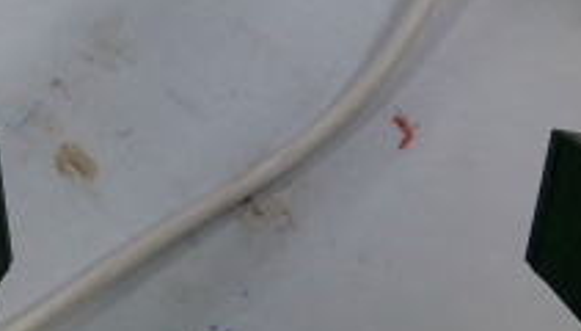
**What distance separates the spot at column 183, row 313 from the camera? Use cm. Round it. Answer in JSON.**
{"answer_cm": 20}

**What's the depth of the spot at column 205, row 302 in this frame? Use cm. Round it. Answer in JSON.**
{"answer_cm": 20}

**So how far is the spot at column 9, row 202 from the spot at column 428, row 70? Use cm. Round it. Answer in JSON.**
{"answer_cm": 15}

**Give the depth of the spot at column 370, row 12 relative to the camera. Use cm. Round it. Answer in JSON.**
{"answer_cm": 21}

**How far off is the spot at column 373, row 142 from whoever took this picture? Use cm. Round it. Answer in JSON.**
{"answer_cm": 21}

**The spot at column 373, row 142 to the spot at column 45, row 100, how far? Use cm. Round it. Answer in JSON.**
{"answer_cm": 11}

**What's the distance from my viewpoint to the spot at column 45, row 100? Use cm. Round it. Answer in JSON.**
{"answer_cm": 20}

